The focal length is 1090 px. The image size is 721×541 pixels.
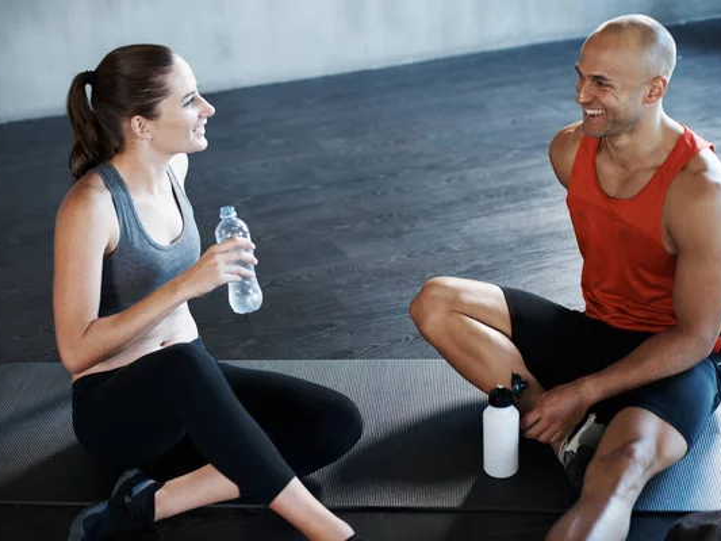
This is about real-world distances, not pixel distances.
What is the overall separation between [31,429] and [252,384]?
586 mm

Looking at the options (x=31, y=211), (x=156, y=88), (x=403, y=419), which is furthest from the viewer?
(x=31, y=211)

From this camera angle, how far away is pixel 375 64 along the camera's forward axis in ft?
16.6

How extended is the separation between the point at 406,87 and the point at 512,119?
0.66m

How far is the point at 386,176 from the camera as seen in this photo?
12.5 feet

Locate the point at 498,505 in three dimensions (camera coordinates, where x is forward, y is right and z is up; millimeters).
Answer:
(2040, 259, -440)

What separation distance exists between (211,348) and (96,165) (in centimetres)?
82

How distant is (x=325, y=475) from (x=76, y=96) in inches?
34.3

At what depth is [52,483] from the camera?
2.19 metres

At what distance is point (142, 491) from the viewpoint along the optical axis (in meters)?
2.01

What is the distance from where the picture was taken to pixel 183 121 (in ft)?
6.60

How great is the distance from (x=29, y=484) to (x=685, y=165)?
4.68 feet

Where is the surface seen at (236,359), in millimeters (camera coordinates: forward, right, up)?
(2681, -306, -218)

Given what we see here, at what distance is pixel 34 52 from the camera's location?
4.55 meters

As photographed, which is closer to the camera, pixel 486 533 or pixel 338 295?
pixel 486 533

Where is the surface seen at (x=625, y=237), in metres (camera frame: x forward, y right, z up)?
(2.09, 0.51, 0.06)

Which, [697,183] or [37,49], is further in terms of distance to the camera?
[37,49]

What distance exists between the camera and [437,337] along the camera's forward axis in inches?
88.3

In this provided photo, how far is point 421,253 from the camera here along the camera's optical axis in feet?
10.5

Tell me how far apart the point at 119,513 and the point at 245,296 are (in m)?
0.65

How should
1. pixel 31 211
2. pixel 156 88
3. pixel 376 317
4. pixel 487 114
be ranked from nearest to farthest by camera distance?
pixel 156 88, pixel 376 317, pixel 31 211, pixel 487 114

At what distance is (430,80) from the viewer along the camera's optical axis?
15.8 feet
